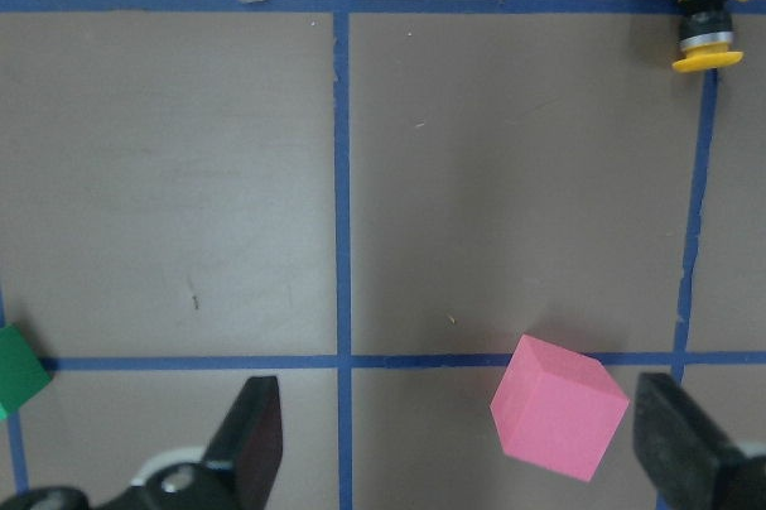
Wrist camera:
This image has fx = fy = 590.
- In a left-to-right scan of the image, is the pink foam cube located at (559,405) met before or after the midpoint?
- after
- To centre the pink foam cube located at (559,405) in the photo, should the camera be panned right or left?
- right
